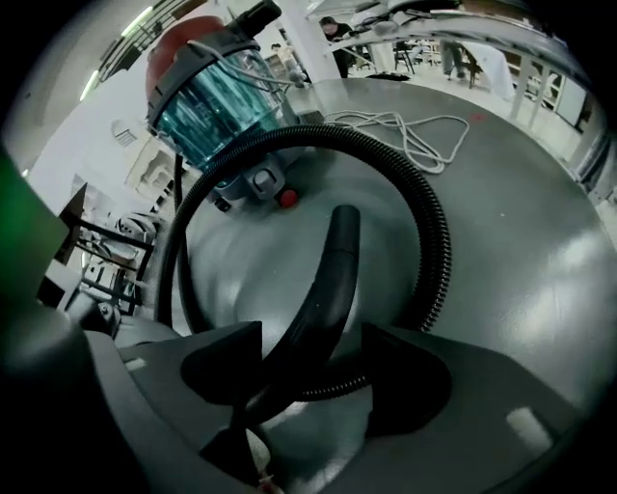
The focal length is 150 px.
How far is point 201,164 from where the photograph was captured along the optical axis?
252 millimetres

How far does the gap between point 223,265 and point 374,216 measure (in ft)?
1.190

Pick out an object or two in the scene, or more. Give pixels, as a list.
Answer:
- vacuum cleaner (208,96)

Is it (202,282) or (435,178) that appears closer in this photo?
(435,178)

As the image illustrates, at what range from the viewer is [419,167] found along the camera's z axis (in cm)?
21.5

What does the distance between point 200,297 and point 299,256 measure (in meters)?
0.319

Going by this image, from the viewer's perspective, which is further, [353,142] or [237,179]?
[237,179]

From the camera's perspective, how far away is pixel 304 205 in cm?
30.5

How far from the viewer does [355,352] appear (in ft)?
0.540

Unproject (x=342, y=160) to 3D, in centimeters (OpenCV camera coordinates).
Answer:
(8.6, -22.0, 31.8)

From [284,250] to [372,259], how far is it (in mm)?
159

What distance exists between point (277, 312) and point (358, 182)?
0.949 feet

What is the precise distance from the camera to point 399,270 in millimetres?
182

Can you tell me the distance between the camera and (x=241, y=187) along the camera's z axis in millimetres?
308

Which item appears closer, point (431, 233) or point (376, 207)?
point (431, 233)

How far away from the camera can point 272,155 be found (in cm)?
26.5

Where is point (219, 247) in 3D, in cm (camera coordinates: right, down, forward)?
(-25.6, -1.1, 38.7)

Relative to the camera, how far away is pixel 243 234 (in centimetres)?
35.7
